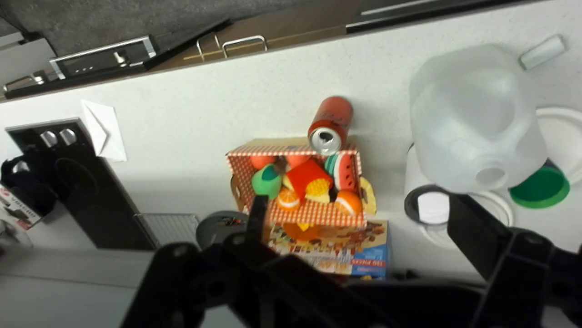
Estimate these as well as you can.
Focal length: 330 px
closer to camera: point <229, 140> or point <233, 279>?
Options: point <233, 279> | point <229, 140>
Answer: point <233, 279>
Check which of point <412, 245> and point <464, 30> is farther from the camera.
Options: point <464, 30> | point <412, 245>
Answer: point <412, 245>
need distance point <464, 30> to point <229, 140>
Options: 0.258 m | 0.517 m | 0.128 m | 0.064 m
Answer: 0.517 m
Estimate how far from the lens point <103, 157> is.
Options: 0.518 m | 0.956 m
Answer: 0.956 m
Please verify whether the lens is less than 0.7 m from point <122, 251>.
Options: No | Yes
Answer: No
